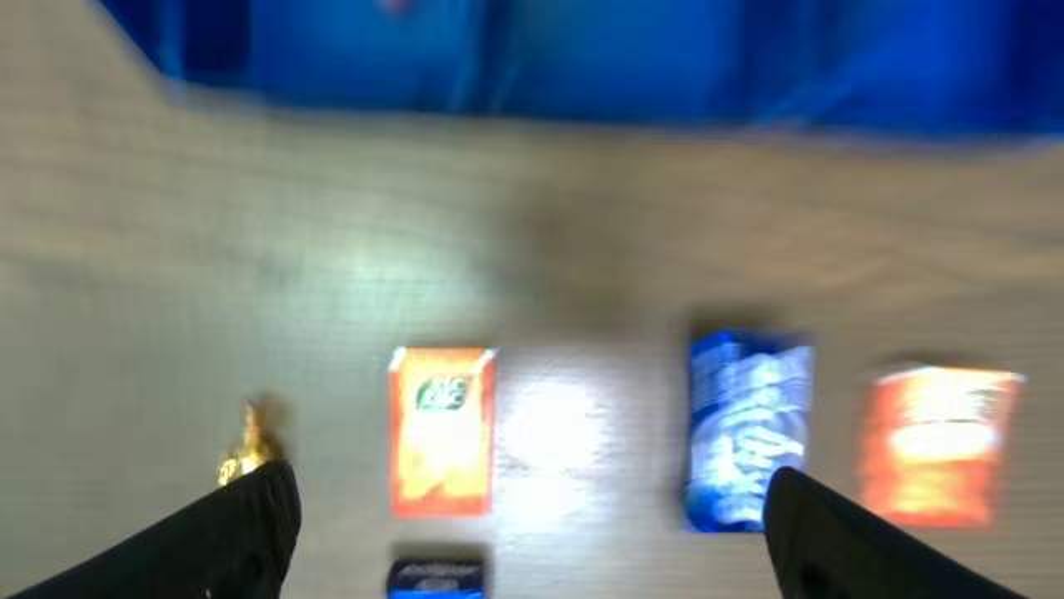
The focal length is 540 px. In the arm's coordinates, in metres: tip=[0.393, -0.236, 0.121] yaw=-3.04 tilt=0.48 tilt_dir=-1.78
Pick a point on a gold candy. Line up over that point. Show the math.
Gold candy: pixel (251, 448)
Where the gripper would land: (492, 381)
Error right in the picture ≈ -0.098 m
Error up in the picture ≈ -0.028 m
Picture right, in the arm's axes = (cos(yaw), sin(yaw)) = (cos(-3.04), sin(-3.04)) = (-0.995, -0.101)
Picture up, in the arm's axes = (-sin(yaw), cos(yaw)) = (0.101, -0.995)
Move = error right × picture right + error up × picture up = -0.098 × (-0.995, -0.101) + (-0.028) × (0.101, -0.995) = (0.095, 0.038) m
Goal = tip + move = (0.393, -0.236) + (0.095, 0.038) = (0.488, -0.198) m
Length of the move = √(0.095² + 0.038²) = 0.102 m
Lined up already (within 0.02 m)? 0.102 ≥ 0.02, so no
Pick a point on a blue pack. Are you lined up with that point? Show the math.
Blue pack: pixel (748, 431)
Where the gripper would land: (492, 381)
Error right in the picture ≈ 0.102 m
Error up in the picture ≈ -0.017 m
Picture right, in the arm's axes = (cos(yaw), sin(yaw)) = (cos(-3.04), sin(-3.04)) = (-0.995, -0.101)
Picture up, in the arm's axes = (-sin(yaw), cos(yaw)) = (0.101, -0.995)
Move = error right × picture right + error up × picture up = 0.102 × (-0.995, -0.101) + (-0.017) × (0.101, -0.995) = (-0.103, 0.007) m
Goal = tip + move = (0.393, -0.236) + (-0.103, 0.007) = (0.290, -0.229) m
Length of the move = √((-0.103)² + 0.007²) = 0.103 m
Lined up (within 0.02 m)? 0.103 ≥ 0.02, so no
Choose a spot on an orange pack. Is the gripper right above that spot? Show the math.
Orange pack: pixel (444, 426)
Where the gripper would land: (492, 381)
Error right in the picture ≈ -0.020 m
Error up in the picture ≈ -0.019 m
Picture right, in the arm's axes = (cos(yaw), sin(yaw)) = (cos(-3.04), sin(-3.04)) = (-0.995, -0.101)
Picture up, in the arm's axes = (-sin(yaw), cos(yaw)) = (0.101, -0.995)
Move = error right × picture right + error up × picture up = -0.020 × (-0.995, -0.101) + (-0.019) × (0.101, -0.995) = (0.018, 0.021) m
Goal = tip + move = (0.393, -0.236) + (0.018, 0.021) = (0.411, -0.215) m
Length of the move = √(0.018² + 0.021²) = 0.028 m
Lined up (within 0.02 m)? 0.028 ≥ 0.02, so no
